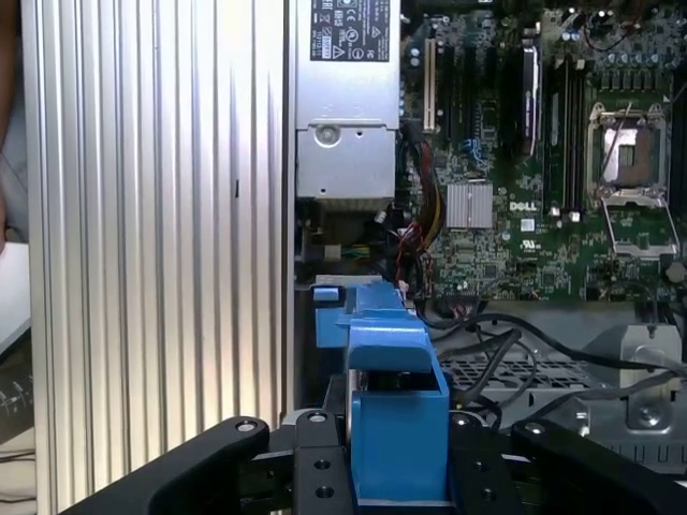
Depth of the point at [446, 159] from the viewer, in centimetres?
In camera coordinates, the point at [446, 159] has a depth of 41.0 cm.
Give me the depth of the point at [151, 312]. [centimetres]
Relative to the camera, the point at [151, 312] sits at a depth of 43.7 cm.
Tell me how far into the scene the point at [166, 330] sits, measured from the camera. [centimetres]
Measured from the camera, the point at [166, 330] is 43.8 cm away.
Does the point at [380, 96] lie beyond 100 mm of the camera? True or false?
True.
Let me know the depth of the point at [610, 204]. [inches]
The point at [610, 204] lies at roughly 16.0 in from the camera.
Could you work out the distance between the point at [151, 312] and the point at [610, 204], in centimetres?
The point at [610, 204] lies at a distance from the point at [151, 312] of about 46.9 cm.
